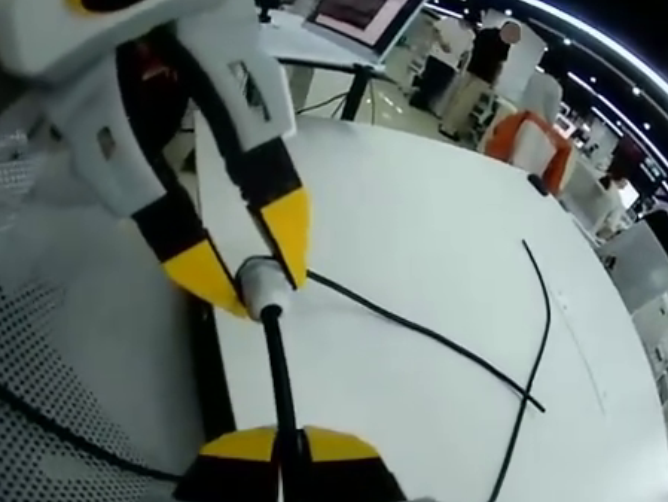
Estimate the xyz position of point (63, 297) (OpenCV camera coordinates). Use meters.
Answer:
(-0.246, 0.035, 0.206)

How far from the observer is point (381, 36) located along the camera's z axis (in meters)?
0.478

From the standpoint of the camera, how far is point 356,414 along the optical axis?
23.7 centimetres

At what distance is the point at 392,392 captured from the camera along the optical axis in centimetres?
26.2

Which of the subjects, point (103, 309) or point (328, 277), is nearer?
point (103, 309)

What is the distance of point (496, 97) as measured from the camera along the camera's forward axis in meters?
3.402

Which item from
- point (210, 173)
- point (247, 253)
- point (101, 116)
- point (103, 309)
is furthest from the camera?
point (210, 173)

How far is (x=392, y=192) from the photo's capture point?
49.2cm

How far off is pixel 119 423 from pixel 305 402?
5.89 inches

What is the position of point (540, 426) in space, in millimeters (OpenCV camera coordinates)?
(273, 207, 288)

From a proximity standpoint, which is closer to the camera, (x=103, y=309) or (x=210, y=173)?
(x=103, y=309)

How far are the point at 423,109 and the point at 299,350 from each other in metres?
4.544

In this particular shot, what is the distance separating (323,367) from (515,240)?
501mm

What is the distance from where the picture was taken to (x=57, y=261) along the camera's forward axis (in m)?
0.225

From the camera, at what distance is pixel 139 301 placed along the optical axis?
236mm

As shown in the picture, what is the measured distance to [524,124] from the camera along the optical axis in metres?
1.904

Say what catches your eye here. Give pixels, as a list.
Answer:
- cable (277, 362)

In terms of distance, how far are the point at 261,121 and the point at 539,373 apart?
0.449m
